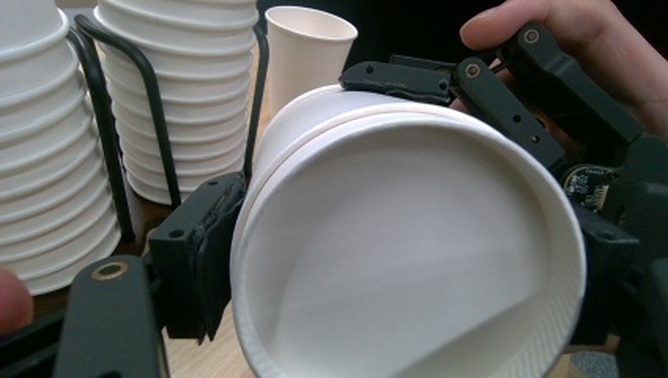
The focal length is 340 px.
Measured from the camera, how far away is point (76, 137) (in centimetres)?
15.6

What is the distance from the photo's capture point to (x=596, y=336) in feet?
0.255

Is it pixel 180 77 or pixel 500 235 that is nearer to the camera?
pixel 500 235

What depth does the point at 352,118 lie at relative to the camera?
0.068 metres

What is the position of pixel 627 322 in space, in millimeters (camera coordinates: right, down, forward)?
(61, 27, 70)

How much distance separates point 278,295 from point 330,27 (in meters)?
0.345

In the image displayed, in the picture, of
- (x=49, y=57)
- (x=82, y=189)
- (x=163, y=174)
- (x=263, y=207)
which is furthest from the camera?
(x=163, y=174)

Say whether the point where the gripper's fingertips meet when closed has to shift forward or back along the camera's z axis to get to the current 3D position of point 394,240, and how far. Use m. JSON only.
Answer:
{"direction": "back", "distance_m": 0.039}

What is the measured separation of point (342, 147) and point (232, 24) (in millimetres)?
152

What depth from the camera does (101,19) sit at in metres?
0.177

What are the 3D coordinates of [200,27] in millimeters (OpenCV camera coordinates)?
(-68, -83, 174)

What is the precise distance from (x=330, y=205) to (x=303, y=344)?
1.32 inches

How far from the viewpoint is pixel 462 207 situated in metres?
0.073

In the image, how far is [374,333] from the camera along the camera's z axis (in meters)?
0.078

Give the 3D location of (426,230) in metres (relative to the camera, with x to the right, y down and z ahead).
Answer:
(0.020, 0.009, 0.074)

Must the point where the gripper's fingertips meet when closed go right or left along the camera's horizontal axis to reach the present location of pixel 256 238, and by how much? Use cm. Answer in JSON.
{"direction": "left", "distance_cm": 2.6}

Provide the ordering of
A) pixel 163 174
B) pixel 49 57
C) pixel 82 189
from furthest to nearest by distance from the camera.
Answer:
pixel 163 174, pixel 82 189, pixel 49 57

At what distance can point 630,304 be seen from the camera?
0.069m

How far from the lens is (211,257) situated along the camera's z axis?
0.251 ft

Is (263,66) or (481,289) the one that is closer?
(481,289)

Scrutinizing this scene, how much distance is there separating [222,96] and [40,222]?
0.112 meters

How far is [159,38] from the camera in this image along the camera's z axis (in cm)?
17.3

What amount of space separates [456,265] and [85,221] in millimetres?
190

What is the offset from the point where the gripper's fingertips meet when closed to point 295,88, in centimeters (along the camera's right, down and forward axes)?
(-4.7, -10.6, 22.2)

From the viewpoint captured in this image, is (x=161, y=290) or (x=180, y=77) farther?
(x=180, y=77)

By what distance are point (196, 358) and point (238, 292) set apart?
5.76 inches

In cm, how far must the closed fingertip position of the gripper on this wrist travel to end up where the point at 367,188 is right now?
4.2
